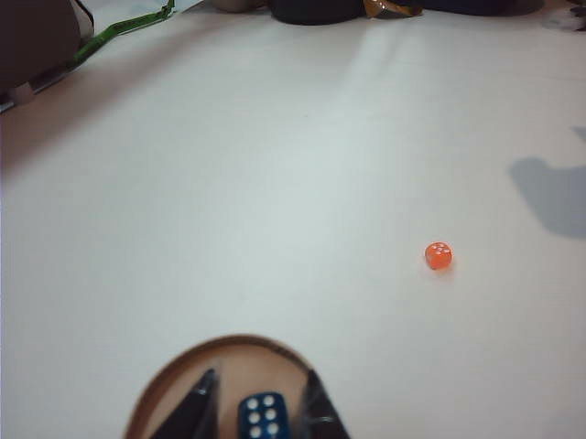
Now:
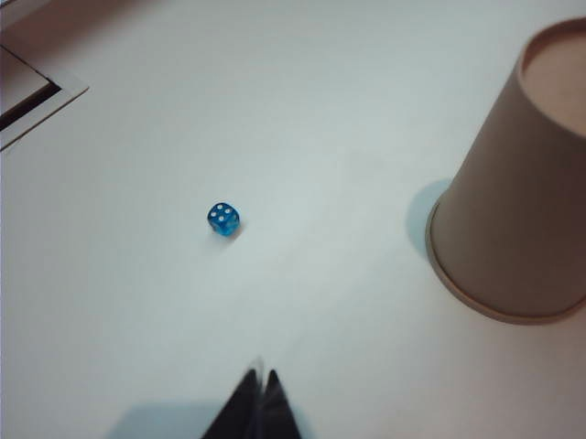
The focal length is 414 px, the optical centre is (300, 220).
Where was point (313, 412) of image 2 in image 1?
out of view
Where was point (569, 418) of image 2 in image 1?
out of view
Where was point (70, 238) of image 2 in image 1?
out of view
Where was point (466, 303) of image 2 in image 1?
out of view
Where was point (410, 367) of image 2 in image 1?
out of view
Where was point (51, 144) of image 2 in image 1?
out of view
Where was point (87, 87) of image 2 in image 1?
out of view
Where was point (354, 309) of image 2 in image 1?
out of view
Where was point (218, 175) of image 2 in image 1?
out of view
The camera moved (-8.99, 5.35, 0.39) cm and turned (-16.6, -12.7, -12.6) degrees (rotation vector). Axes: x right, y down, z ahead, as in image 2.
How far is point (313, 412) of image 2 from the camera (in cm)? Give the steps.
Match in image 1: out of view, so can't triangulate
Depth ≈ 16.2 cm
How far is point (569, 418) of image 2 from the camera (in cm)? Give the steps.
Match in image 1: out of view, so can't triangulate
Depth ≈ 15.3 cm
